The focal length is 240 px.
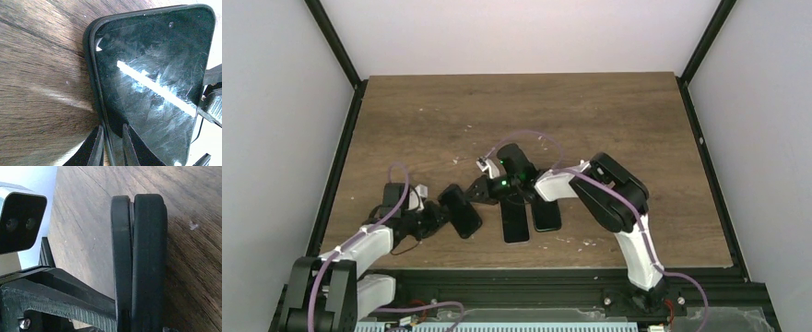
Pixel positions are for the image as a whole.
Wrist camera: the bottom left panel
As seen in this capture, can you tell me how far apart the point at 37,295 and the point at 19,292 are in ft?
0.034

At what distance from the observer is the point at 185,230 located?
0.132m

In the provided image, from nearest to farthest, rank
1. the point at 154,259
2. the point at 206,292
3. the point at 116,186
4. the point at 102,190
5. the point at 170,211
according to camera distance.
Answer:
the point at 154,259 < the point at 206,292 < the point at 170,211 < the point at 116,186 < the point at 102,190

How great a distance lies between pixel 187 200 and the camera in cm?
13.1

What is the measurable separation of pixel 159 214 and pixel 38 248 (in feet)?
1.751

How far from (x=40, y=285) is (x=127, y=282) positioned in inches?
3.07

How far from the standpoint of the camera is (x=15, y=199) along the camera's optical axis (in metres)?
0.153

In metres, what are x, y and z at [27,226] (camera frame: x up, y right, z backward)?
(0.015, -0.058, -0.174)

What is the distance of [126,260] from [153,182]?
0.082m

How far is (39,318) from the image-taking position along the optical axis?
6.44 inches

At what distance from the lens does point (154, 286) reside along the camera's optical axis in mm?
95

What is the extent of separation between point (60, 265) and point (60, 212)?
88 mm

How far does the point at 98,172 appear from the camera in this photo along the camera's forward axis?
0.840 feet

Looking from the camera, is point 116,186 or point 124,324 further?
point 116,186

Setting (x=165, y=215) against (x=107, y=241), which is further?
(x=107, y=241)

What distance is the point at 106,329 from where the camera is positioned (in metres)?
0.145

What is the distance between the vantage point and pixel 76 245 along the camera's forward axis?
1.042ft

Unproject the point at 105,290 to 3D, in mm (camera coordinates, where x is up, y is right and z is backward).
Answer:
(-39, -4, -230)

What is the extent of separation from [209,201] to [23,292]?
117mm

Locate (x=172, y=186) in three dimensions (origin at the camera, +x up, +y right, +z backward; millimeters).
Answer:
(37, 37, -143)

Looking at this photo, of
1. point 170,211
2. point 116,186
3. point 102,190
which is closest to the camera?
point 170,211

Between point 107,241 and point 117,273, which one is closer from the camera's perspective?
point 117,273

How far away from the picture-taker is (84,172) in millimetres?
297
